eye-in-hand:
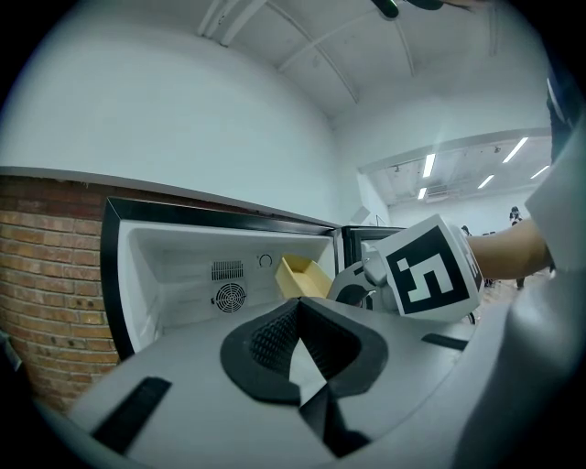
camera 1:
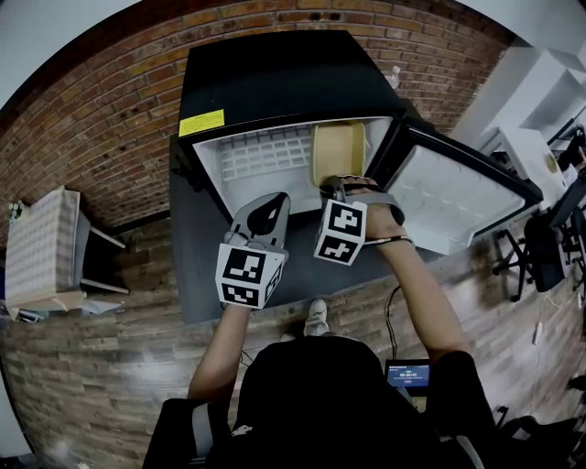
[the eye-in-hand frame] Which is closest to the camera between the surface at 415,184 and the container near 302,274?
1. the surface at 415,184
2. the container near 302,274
2.
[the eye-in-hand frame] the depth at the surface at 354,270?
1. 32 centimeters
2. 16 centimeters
2.
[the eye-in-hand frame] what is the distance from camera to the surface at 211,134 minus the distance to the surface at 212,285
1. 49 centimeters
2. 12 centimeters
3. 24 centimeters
3.
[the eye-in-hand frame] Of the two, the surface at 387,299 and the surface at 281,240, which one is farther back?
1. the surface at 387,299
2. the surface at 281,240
2.
